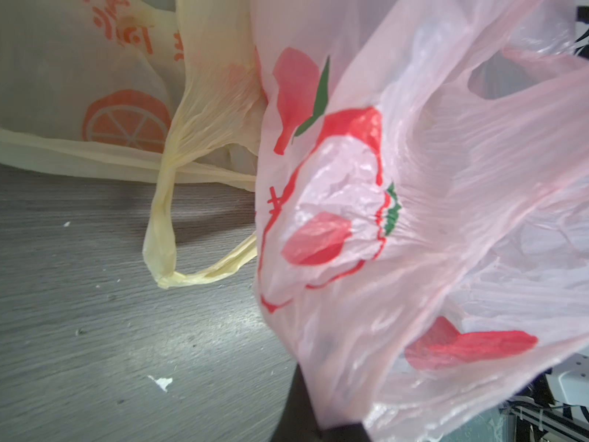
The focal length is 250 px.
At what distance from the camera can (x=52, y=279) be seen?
16.5 centimetres

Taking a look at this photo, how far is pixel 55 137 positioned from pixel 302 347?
7.48 inches

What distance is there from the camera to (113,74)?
17.5 centimetres

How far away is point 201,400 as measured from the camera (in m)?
0.22

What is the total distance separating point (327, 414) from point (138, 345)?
18.1 centimetres

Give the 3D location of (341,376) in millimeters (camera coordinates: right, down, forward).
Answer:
(14, 43, 73)

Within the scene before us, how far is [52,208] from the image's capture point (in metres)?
0.16

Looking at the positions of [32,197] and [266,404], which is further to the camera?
[266,404]

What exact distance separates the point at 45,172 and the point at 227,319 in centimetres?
15.8

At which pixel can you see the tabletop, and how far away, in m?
(69, 344), 0.170 m

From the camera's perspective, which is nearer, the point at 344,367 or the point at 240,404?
the point at 344,367

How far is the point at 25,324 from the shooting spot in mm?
159

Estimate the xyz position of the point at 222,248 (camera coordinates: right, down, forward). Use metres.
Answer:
(-0.062, 0.022, 0.221)

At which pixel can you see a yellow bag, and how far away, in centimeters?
(69,95), 16.4 centimeters

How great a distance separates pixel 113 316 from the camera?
18.2 centimetres

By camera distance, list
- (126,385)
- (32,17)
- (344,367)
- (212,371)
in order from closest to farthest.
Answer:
(344,367)
(32,17)
(126,385)
(212,371)

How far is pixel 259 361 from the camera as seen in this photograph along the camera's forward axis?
244 mm

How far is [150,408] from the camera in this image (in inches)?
7.71
